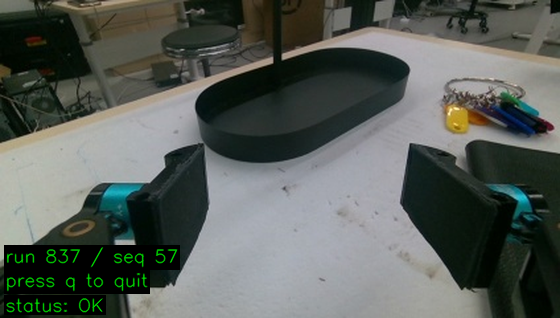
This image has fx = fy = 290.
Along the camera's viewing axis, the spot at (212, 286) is seventeen centimetres out.
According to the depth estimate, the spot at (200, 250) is nineteen centimetres from the camera.
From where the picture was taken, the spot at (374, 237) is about twenty centimetres away.
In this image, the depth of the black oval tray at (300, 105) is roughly thirty-six centimetres.
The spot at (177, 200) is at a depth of eight centimetres.
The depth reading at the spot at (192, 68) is one hundred ninety-three centimetres.
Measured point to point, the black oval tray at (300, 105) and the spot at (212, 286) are twenty-four centimetres apart.
